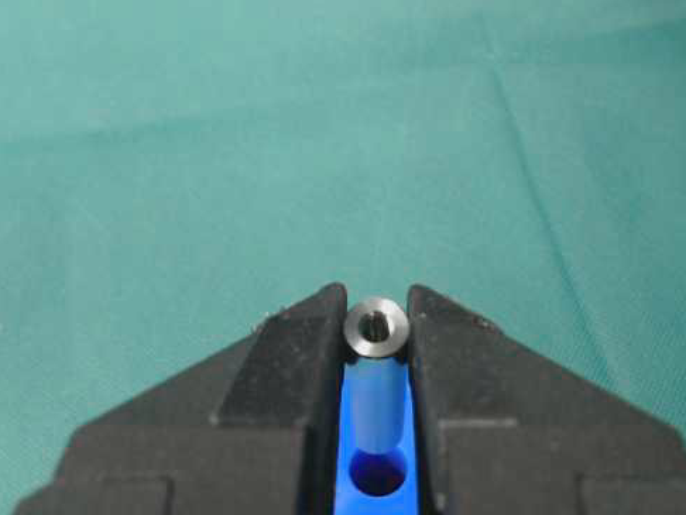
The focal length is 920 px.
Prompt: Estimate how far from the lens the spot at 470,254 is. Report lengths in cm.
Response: 29.8 centimetres

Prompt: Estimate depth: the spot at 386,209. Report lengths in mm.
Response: 311 millimetres

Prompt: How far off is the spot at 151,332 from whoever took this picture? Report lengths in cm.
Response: 29.0 centimetres

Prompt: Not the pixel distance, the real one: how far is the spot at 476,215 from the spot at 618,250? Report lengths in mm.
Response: 48 millimetres

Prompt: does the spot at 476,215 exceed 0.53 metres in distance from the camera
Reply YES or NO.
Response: NO

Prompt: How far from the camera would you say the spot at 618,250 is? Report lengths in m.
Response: 0.294 metres

